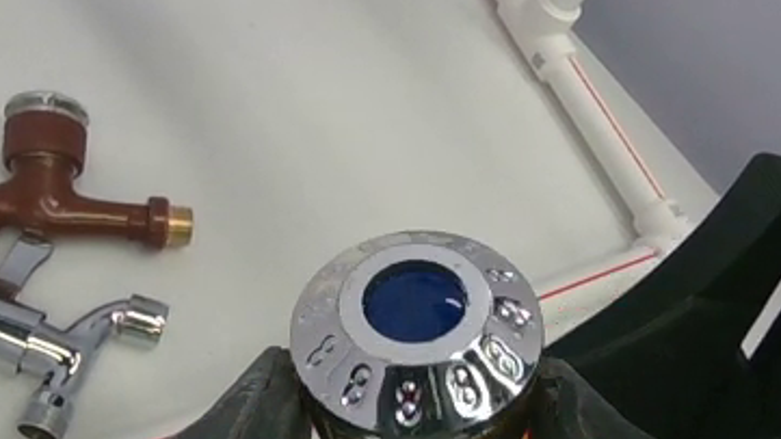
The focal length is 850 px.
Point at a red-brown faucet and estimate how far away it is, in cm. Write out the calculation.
Position in the image: (35, 202)
Edge pixels: (30, 94), (63, 237)
Span in the image = sqrt((63 - 30)**2 + (237 - 94)**2) = 147 px
True span ~ 7.3 cm
Depth = focal length * true span / span in the image = 850 * 7.3 / 147 = 42.2 cm
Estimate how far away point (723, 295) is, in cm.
19.6
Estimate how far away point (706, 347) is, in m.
0.204
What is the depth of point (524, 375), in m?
0.120
